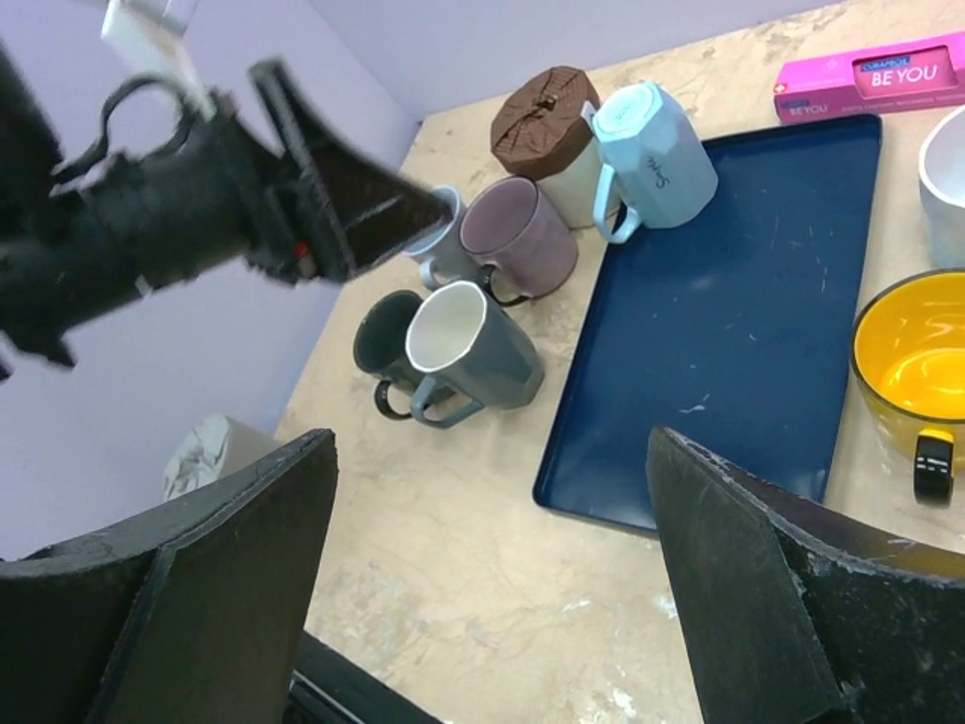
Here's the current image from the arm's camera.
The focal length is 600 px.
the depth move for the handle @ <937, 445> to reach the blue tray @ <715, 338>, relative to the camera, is farther
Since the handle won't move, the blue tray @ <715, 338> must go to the right in the image to meet it.
